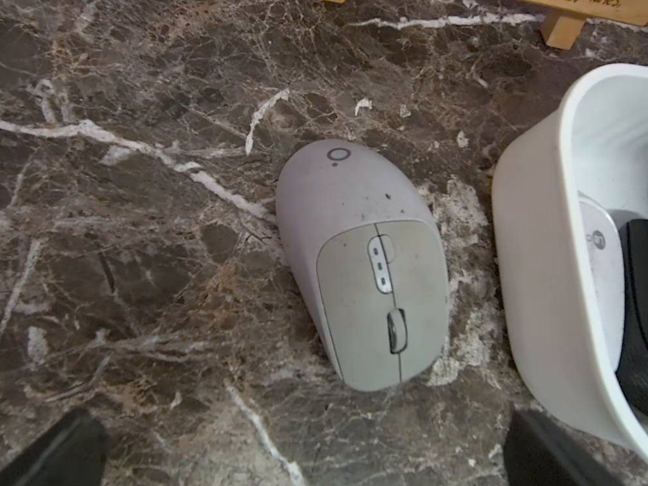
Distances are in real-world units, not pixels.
The spot at (346, 81) is how far from the spot at (359, 388)?

14.4 cm.

The spot at (613, 105) is how far from the spot at (413, 110)?

9.8 cm.

The spot at (459, 309) is how far from the spot at (609, 208)?

11.6 cm.

depth from camera for the spot at (413, 110)

24.0 cm.

What's the depth to the spot at (459, 309)?

22.9 cm.

Depth estimate for the spot at (609, 208), please.

26.3 cm.

Depth reading at the spot at (613, 105)?

22.0 cm.

